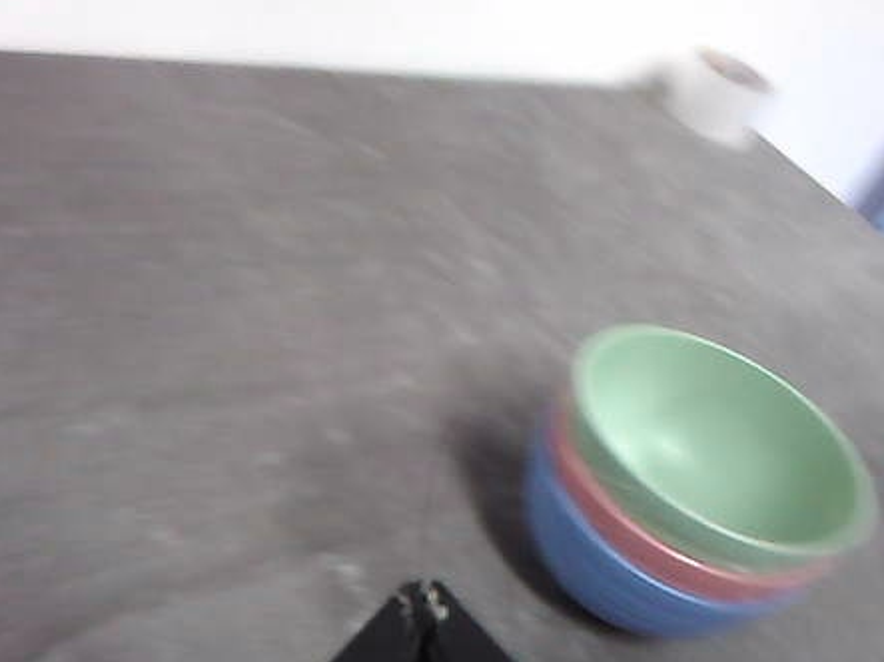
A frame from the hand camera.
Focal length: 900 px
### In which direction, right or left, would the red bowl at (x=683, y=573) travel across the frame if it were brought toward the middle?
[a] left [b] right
[a]

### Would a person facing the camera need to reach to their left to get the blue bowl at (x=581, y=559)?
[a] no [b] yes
[b]

